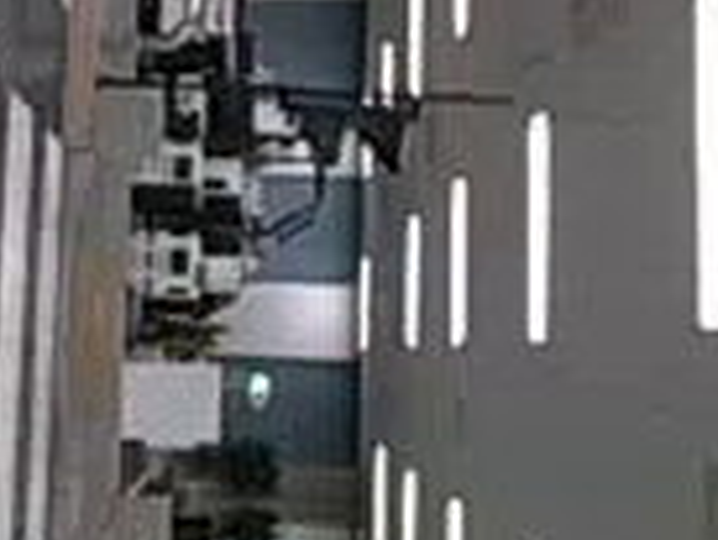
Query: What's the distance to point (317,484) from the camera position? Roughly is fine.
Result: About 14.4 m from the camera.
Query: What's the distance to point (369,448) from the camera position? Roughly is fine.
Result: About 13.8 m from the camera.
Query: What's the distance to point (86,128) from the camera position? Roughly is fine.
Result: About 6.5 m from the camera.
Query: What's the distance to point (55,65) from the camera position? Roughly is fine.
Result: About 6.0 m from the camera.
Query: What's the distance to point (379,275) from the camera position? Roughly is fine.
Result: About 13.3 m from the camera.
Query: What's the distance to point (196,81) from the camera position? Roughly is fine.
Result: About 8.5 m from the camera.
Query: Let me check the distance from point (86,128) to point (369,448). Roughly is fine.
Result: Approximately 8.1 m.
Query: what is distance of point (594,301) to the camera
Roughly is fine.
Result: Close to 5.7 m.
